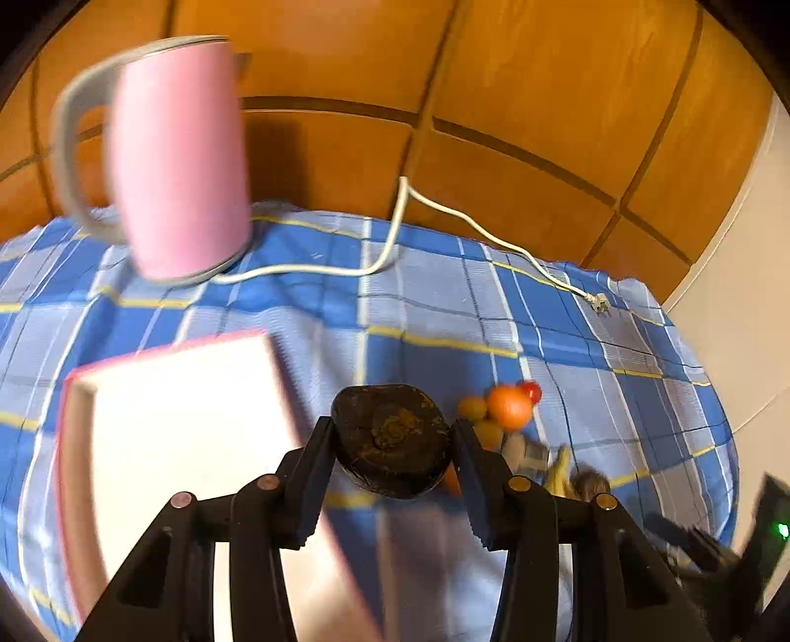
<question>From the camera's view, compared with the pink kettle at column 174, row 137, is the dark wrinkled fruit at column 393, row 433 right or left?</question>
<answer>right</answer>
<question>is the dark wrinkled fruit at column 393, row 433 less than 26 mm across</question>
<answer>no</answer>
<question>To place the pink kettle at column 174, row 137 at the dark wrinkled fruit at column 393, row 433, would a person move it down or up in the picture?</question>
<answer>down</answer>
